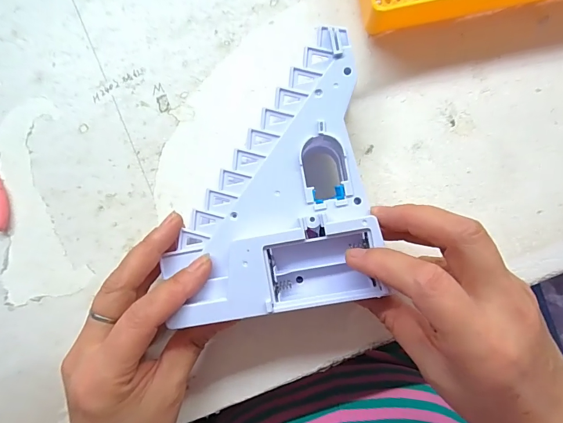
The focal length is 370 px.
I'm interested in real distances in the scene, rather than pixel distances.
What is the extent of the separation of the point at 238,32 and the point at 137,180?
0.429 feet

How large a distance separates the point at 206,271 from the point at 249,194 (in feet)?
0.17

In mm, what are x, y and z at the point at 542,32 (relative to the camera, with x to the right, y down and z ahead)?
(182, -124, 258)

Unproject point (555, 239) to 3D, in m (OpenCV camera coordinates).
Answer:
(0.188, 0.019, 0.254)

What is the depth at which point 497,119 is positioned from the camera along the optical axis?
10.23 inches

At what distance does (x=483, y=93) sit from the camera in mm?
260

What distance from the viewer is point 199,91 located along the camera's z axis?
0.882 feet

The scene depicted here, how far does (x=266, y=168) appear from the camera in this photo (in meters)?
0.22

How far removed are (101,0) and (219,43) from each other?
0.09 m

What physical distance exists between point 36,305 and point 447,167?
313 millimetres

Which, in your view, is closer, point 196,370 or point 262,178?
point 262,178

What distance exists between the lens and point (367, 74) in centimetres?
26.3

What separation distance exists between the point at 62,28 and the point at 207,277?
0.706ft

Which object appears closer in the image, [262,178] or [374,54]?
[262,178]

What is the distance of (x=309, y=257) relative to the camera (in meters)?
0.22

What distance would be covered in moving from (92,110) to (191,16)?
9.9 cm

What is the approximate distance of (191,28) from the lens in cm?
27.0

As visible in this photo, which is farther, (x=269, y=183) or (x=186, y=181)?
(x=186, y=181)

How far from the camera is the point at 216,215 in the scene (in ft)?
0.74

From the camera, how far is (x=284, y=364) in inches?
10.43

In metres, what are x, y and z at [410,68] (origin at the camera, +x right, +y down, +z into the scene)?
(0.091, -0.101, 0.263)
